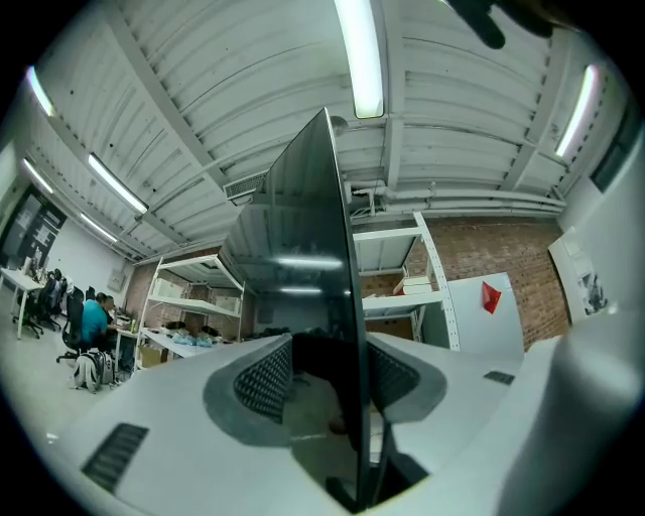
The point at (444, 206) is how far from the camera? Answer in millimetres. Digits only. 1345
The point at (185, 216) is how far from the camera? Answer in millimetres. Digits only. 2053
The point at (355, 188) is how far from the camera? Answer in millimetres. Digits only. 1426
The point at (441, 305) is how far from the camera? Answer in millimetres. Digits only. 626
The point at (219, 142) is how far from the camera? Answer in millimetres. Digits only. 1167
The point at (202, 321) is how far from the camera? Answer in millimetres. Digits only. 1632
